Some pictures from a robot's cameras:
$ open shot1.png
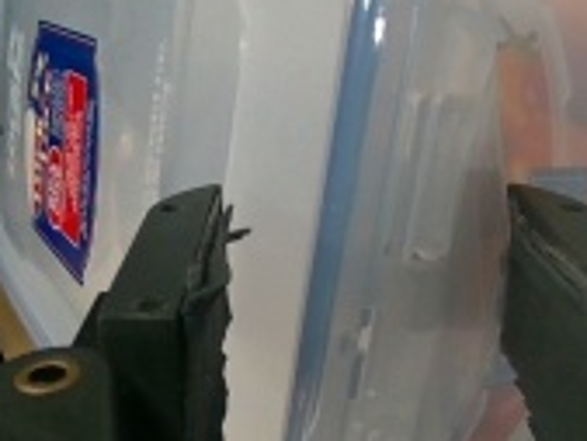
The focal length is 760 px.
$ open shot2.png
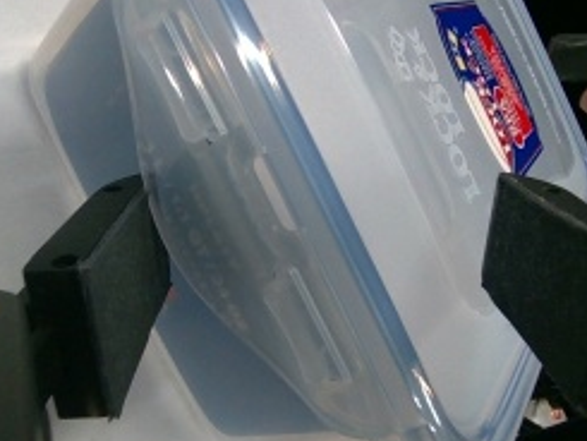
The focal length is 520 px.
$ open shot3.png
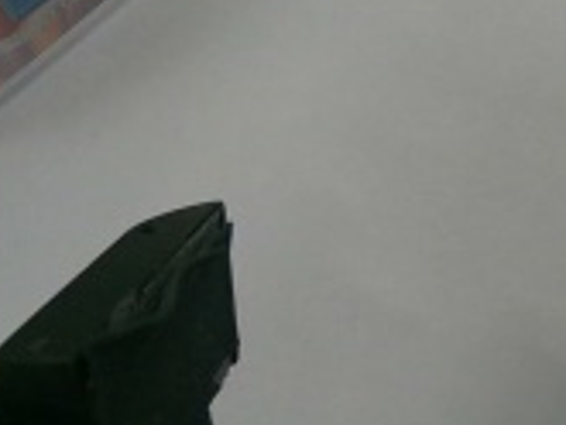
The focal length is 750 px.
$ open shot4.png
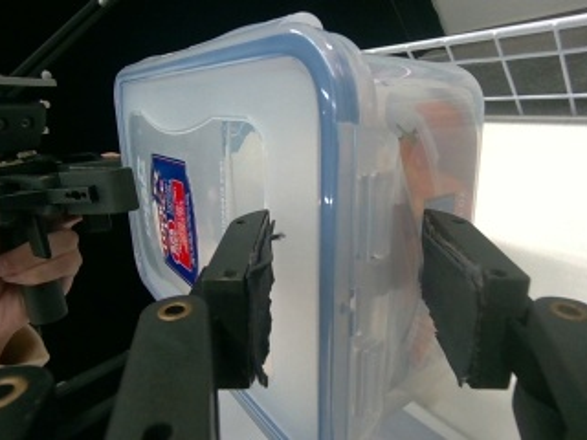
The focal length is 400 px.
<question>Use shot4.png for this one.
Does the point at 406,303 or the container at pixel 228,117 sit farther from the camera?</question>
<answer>The container at pixel 228,117</answer>
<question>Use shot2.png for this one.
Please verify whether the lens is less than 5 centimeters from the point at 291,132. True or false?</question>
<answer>False</answer>
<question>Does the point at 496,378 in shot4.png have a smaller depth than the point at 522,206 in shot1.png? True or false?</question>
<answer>True</answer>
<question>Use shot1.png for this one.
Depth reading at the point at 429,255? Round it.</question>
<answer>9 centimeters</answer>
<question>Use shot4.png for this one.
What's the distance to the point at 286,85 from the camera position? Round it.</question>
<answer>10 centimeters</answer>
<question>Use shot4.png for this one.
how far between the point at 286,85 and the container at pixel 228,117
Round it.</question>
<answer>5 centimeters</answer>
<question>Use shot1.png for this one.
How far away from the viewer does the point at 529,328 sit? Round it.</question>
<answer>9 centimeters</answer>
